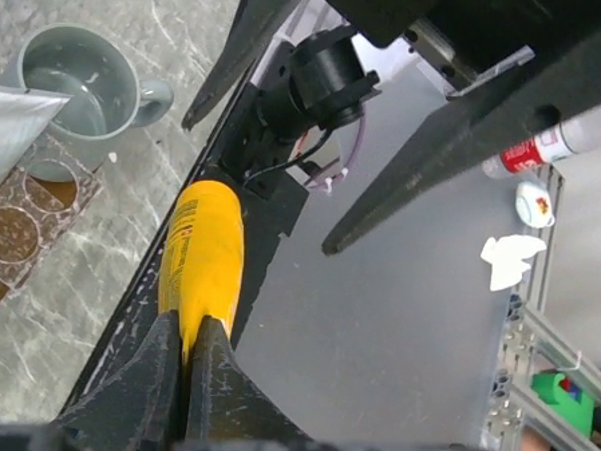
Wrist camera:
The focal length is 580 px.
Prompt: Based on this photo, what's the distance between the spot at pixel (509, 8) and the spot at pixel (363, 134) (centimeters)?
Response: Around 56.8 centimetres

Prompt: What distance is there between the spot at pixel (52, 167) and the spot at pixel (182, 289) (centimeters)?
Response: Around 28.1 centimetres

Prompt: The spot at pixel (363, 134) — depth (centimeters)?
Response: Around 76.3 centimetres

